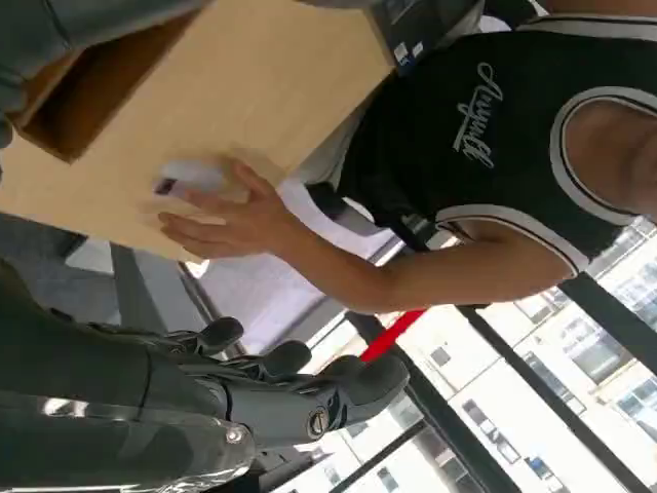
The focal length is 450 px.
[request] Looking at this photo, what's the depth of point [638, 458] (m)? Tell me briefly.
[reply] About 2.91 m from the camera.
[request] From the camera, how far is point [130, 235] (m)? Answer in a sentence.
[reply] Point [130, 235] sits about 0.54 m away.
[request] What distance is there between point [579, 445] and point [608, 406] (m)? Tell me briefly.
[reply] About 0.32 m apart.
